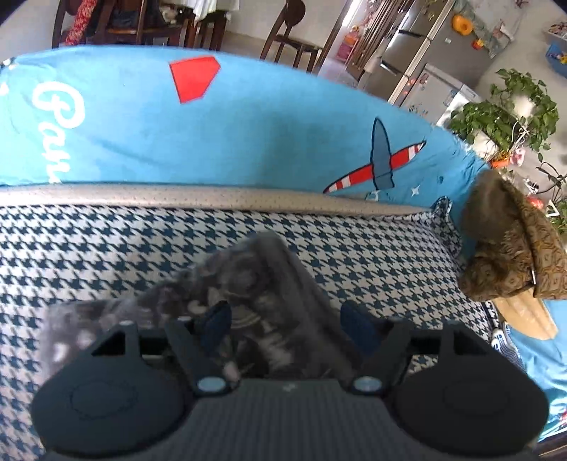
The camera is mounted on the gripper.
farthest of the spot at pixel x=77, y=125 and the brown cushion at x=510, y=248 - The brown cushion at x=510, y=248.
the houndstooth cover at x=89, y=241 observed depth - 230 mm.
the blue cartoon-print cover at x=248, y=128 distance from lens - 305 mm.
